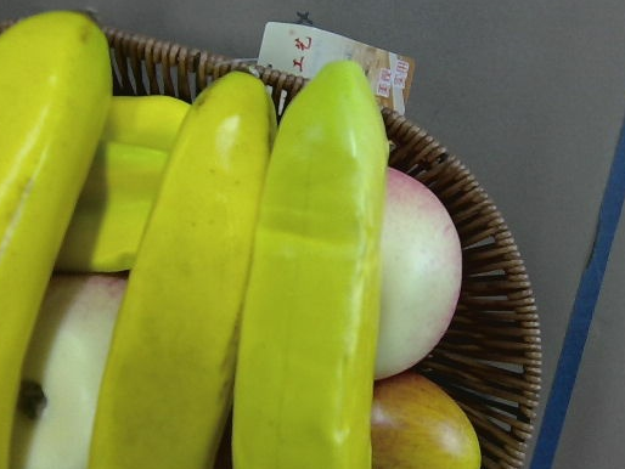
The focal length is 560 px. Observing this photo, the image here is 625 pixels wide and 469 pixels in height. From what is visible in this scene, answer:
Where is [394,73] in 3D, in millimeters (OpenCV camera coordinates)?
(39, -77, 267)

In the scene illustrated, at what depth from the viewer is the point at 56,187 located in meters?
0.161

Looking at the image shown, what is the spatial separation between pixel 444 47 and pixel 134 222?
6.58 inches

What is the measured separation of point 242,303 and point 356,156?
5.5 centimetres

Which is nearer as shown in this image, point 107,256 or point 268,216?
point 268,216

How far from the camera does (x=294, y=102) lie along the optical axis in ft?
0.538

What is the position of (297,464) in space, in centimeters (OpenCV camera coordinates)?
(-0.4, 6.0, 14.6)

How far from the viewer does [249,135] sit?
0.172m

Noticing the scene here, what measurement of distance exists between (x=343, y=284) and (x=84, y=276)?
0.107 meters

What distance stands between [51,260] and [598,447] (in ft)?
0.837

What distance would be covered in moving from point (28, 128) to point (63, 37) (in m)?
0.033

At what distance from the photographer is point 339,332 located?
0.472ft

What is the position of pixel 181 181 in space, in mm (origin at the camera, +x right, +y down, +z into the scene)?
(-38, -16, 167)

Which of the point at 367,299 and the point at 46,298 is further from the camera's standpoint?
the point at 46,298

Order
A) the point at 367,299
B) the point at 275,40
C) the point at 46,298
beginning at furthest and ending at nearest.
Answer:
1. the point at 275,40
2. the point at 46,298
3. the point at 367,299

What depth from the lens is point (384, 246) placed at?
18.3 centimetres

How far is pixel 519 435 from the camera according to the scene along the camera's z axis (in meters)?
0.221

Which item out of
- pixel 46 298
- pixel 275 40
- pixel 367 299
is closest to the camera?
pixel 367 299

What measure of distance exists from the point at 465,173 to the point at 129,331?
0.455 feet

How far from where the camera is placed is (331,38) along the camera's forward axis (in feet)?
0.852

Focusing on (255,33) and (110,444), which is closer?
(110,444)

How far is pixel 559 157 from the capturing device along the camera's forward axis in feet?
0.880

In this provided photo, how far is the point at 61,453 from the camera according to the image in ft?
0.604
